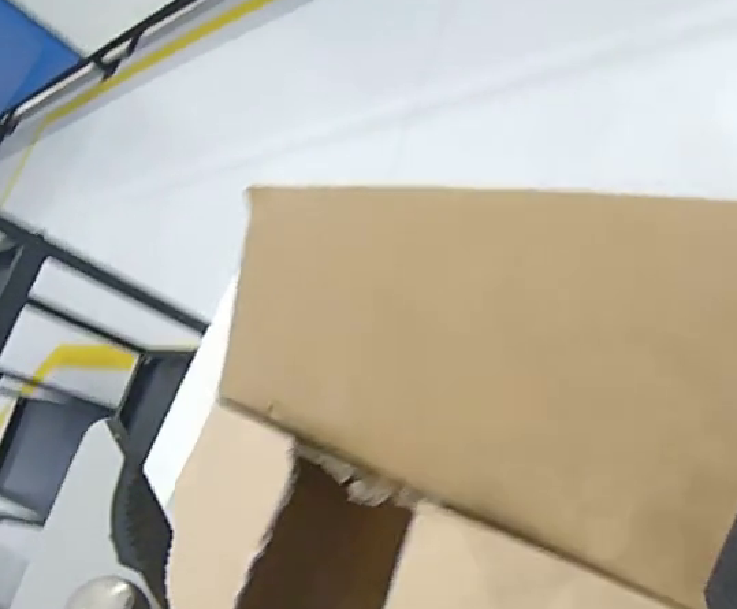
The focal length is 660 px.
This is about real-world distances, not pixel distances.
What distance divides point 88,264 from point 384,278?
2.221 feet

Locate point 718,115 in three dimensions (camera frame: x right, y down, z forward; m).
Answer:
(0.612, -0.330, 1.122)

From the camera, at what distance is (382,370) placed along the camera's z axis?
29.4cm

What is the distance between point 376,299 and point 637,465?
0.146 metres

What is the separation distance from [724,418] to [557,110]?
134.2 centimetres

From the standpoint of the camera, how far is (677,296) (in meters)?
0.192

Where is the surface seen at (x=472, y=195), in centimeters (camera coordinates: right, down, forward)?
(3.9, -4.0, 26.8)

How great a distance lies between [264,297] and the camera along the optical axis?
36.3cm

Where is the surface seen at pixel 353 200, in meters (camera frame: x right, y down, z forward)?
(-0.010, -0.045, 0.326)

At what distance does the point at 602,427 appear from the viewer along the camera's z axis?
0.205 metres

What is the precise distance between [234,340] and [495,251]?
6.96 inches

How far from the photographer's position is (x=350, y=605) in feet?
1.142

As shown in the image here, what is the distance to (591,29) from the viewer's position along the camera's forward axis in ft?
4.801

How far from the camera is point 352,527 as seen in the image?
339 millimetres

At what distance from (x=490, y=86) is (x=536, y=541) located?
4.963ft

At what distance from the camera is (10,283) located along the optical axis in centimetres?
84.1

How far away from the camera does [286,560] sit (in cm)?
30.9
